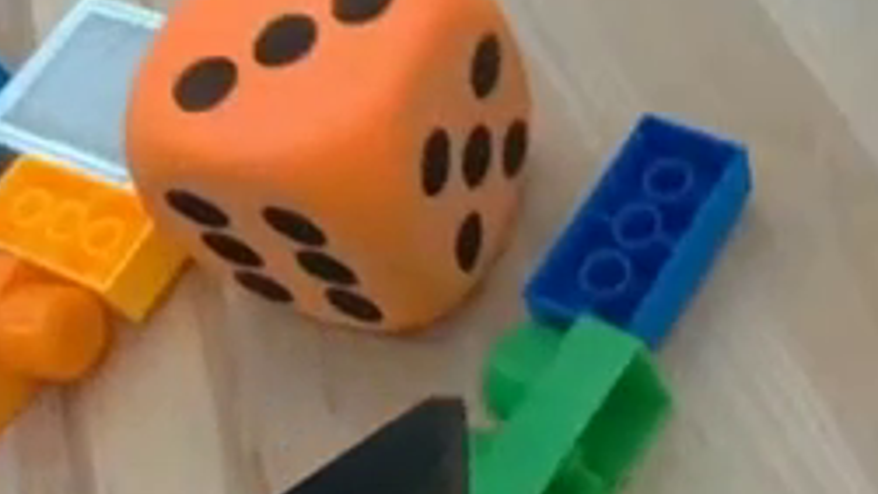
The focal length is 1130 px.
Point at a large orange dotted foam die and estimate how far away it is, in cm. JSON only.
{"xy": [330, 131], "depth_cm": 25.4}
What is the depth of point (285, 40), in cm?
27.3
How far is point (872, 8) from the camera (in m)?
0.34
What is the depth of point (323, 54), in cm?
26.8
